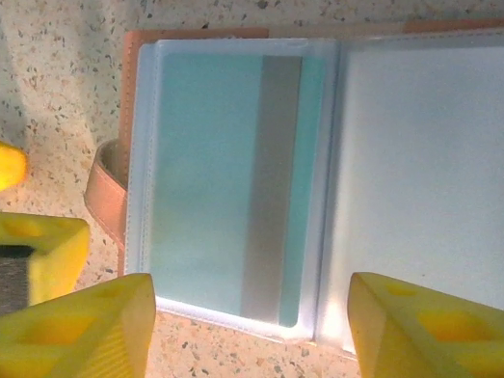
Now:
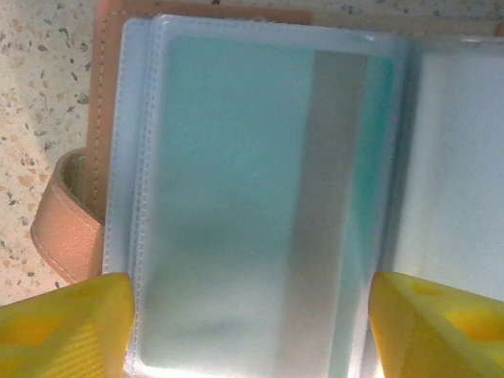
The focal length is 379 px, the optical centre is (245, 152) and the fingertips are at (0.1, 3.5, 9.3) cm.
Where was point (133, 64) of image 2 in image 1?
[144, 77]
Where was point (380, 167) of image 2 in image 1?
[317, 143]
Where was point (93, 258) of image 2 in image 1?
[122, 215]
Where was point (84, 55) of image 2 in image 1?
[120, 72]
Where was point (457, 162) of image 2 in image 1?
[376, 137]
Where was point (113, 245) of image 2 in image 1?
[132, 206]
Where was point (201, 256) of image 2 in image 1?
[189, 214]
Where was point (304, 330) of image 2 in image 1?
[260, 272]
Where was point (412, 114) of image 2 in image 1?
[342, 101]
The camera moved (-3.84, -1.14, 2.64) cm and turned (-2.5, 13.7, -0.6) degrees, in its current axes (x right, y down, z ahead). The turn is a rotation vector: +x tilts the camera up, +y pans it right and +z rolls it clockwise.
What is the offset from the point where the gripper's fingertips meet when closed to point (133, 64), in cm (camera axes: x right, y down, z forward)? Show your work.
Match in image 1: (144, 77)
Lens distortion: small
With the camera's turn undone = (144, 77) rotated by (2.5, -13.7, 0.6) degrees = (37, 49)
Shift in x = 37 − 133 = -96 px
Pixels from centre = 37 − 245 = -208 px
Depth = (focal length × move right − pixels from centre × move ahead) / shift = (379 × (-3.84) − (-208) × 2.64) / (-96) = (-1455.36 − (-549.12)) / (-96) = -906.24 / (-96) = 9.4 cm
Right of the camera = (x − centre x) × depth / focal length = (133 − 245) × 9.4 / 379 = -2.8 cm
Down from the camera = (y − centre y) × depth / focal length = (64 − 152) × 9.4 / 379 = -2.2 cm
Offset = (right, down, depth) − fingertips = (-2.8, -2.2, 9.4) − (0.1, 3.5, 9.3) = (-2.9, -5.7, 0.1) cm
Would closing now pinch that exact spot? no
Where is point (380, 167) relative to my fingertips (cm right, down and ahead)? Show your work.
Match in image 1: (317, 143)
Lens distortion: small
With the camera's turn undone = (317, 143) rotated by (2.5, -13.7, 0.6) degrees = (226, 127)
Shift in x = 226 − 380 = -154 px
Pixels from centre = 226 − 245 = -19 px
Depth = (focal length × move right − pixels from centre × move ahead) / shift = (379 × (-3.84) − (-19) × 2.64) / (-154) = (-1455.36 − (-50.16)) / (-154) = -1405.2 / (-154) = 9.1 cm
Right of the camera = (x − centre x) × depth / focal length = (380 − 245) × 9.1 / 379 = 3.2 cm
Down from the camera = (y − centre y) × depth / focal length = (167 − 152) × 9.1 / 379 = 0.4 cm
Offset = (right, down, depth) − fingertips = (3.2, 0.4, 9.1) − (0.1, 3.5, 9.3) = (3.1, -3.1, -0.2) cm
Would closing now pinch that exact spot? no
